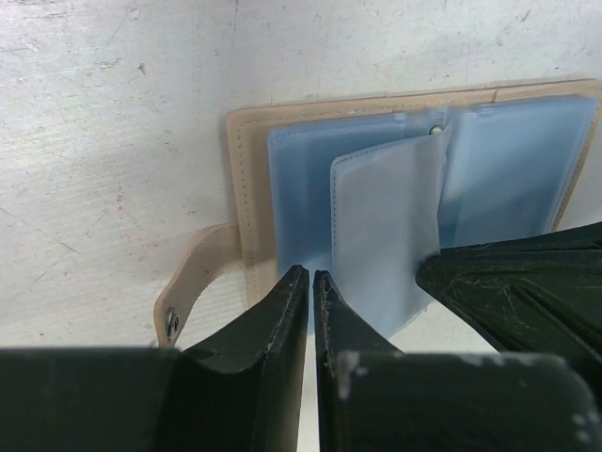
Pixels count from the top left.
Input: Work out which of pixel 520,213 and pixel 301,188 is closer to the camera. Return JSON.
Output: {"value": "pixel 301,188"}
Input: How far from the camera would you say the card holder at pixel 244,207 is, in millimetres? Return JSON.
Output: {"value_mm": 151}
Input: how far apart the card holder at pixel 244,207 and pixel 366,400
Give it in millimetres. Return JSON.
Output: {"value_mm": 125}
Input: distance from camera to pixel 366,400, in millimetres? Return JSON.
Output: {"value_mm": 30}
Input: Checking: how far is pixel 165,200 from my camera right now, in millimetres? Return JSON.
Output: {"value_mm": 142}
